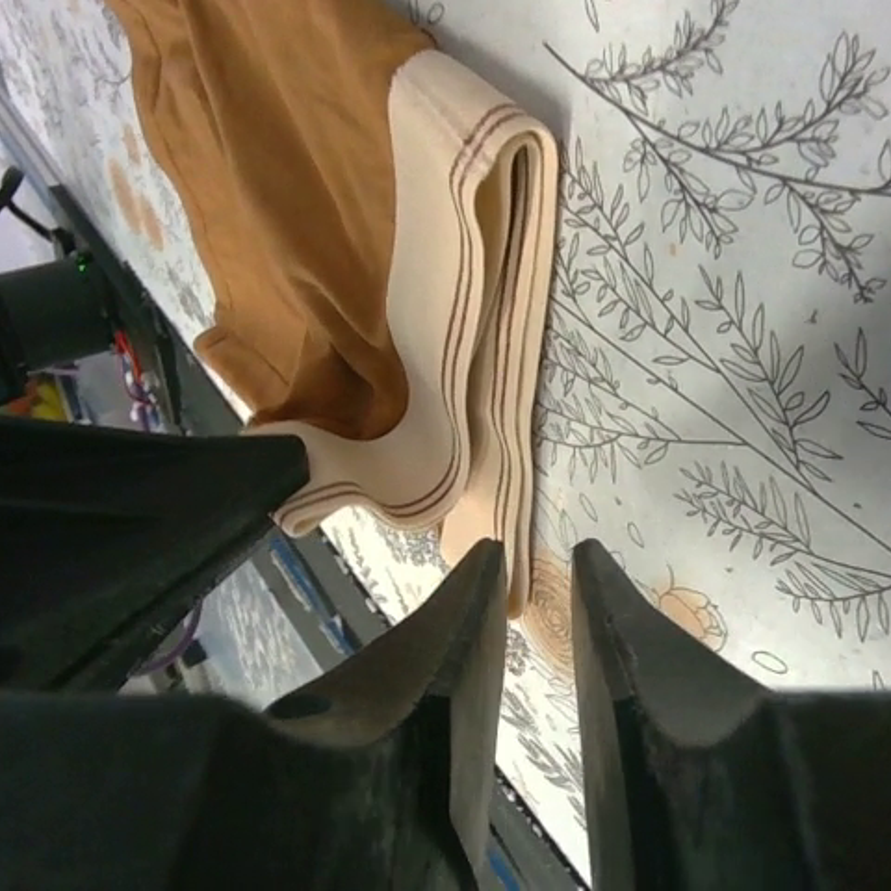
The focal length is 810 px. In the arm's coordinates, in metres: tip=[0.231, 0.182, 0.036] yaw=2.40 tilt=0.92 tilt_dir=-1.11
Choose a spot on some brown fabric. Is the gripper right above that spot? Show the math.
Brown fabric: pixel (258, 73)
Spot straight below the gripper: (666, 484)
Gap right in the image ≈ -0.149 m
Gap up in the image ≈ 0.065 m
Image right, in the arm's axes = (cos(yaw), sin(yaw)) = (cos(2.40), sin(2.40)) = (-0.737, 0.675)
Image up, in the arm's axes = (-sin(yaw), cos(yaw)) = (-0.675, -0.737)
Move = gap right · image right + gap up · image up = -0.149 · (-0.737, 0.675) + 0.065 · (-0.675, -0.737) = (0.066, -0.148) m
New position = tip + move = (0.231, 0.182) + (0.066, -0.148) = (0.297, 0.034) m
Distance to move = √(0.066² + (-0.148)²) = 0.162 m
Lined up (within 0.02 m)? 0.162 ≥ 0.02, so no
